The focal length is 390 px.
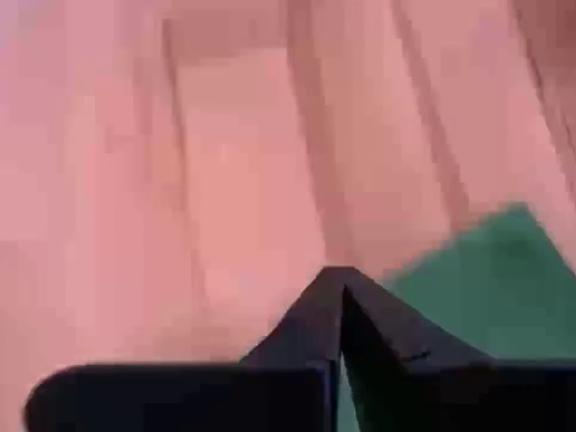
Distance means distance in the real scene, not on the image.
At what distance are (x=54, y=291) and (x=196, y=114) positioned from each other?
0.08 m

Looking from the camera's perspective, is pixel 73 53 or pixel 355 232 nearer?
pixel 355 232

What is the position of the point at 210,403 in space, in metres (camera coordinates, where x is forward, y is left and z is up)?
(0.036, 0.007, -0.017)

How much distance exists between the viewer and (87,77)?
150 millimetres

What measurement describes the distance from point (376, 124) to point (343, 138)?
1.3 centimetres

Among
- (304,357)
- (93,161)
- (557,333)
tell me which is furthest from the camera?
(93,161)

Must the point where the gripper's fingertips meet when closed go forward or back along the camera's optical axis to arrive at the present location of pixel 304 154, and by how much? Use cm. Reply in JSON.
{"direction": "forward", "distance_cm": 2.8}

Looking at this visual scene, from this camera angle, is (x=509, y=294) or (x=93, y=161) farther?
(x=93, y=161)

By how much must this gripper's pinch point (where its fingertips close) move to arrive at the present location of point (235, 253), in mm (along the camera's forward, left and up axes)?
(22, 33, 7)

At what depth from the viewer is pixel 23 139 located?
0.15 meters

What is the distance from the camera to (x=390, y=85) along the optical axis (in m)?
0.14

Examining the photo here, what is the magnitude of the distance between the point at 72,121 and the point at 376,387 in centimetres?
13.8

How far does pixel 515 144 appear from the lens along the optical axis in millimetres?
131

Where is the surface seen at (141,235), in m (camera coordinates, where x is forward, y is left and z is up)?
(0.135, 0.050, -0.007)

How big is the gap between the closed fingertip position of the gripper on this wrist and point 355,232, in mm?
26

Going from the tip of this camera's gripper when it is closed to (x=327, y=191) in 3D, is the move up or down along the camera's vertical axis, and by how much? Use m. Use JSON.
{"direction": "up", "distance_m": 0.028}

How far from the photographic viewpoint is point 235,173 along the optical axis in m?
0.14

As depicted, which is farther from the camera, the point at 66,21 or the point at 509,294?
the point at 66,21

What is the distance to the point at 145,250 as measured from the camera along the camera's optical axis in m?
0.13

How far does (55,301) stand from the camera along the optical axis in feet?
0.43

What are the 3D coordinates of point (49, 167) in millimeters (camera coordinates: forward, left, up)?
(143, 85, 17)

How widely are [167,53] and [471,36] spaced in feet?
0.38

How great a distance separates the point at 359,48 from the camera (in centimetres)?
14.4

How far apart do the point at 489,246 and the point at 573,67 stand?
0.07 meters

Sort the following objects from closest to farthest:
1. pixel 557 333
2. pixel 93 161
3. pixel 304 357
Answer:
1. pixel 304 357
2. pixel 557 333
3. pixel 93 161

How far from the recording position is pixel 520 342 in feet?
0.39
